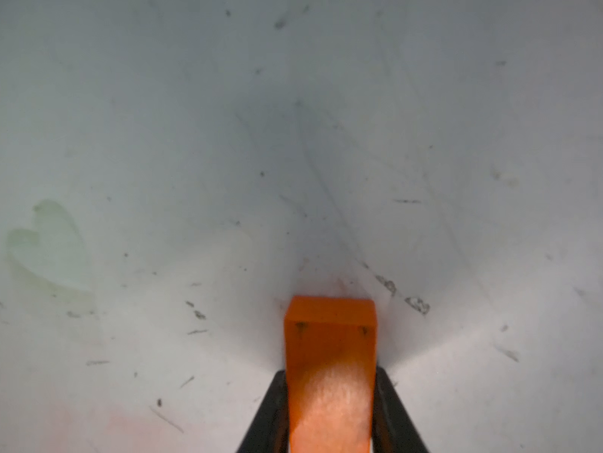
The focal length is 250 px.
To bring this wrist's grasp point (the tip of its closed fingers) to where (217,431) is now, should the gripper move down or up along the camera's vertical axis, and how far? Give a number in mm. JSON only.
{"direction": "down", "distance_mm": 32}

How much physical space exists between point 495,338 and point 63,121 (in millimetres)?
157

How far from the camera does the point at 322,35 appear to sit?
7.0 centimetres

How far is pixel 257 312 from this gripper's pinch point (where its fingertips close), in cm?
3.5

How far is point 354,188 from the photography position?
0.256 feet

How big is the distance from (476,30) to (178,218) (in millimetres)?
102

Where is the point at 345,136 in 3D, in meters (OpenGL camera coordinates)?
(0.013, 0.025, -0.075)

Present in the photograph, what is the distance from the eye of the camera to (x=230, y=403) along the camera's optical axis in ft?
0.360

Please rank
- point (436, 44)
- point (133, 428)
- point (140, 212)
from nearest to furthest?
point (436, 44), point (140, 212), point (133, 428)

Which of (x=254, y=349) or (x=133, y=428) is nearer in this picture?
(x=254, y=349)

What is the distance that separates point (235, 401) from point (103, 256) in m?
0.075

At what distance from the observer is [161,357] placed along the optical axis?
0.110m

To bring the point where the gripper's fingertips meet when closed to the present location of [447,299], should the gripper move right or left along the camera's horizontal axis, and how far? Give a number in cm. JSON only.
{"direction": "right", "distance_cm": 3.9}

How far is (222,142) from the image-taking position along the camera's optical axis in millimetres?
83

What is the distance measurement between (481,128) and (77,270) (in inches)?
5.82

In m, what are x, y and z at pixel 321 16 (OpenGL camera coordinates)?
(0.006, 0.052, -0.069)

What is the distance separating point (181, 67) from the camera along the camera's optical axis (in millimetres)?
80

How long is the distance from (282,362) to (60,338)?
98mm

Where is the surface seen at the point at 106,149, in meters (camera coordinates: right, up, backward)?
(-0.064, 0.024, -0.091)

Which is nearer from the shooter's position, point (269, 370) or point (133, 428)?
point (269, 370)

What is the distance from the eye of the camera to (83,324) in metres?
0.113

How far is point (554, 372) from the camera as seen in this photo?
0.076m

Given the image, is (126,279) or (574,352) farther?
(126,279)

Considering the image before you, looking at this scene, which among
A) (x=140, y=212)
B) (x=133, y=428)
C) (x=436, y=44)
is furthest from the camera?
(x=133, y=428)

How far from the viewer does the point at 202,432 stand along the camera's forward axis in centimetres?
11.7

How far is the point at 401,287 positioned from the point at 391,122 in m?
0.048

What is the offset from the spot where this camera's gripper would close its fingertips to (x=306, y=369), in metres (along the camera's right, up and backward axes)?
(-0.008, 0.013, 0.017)
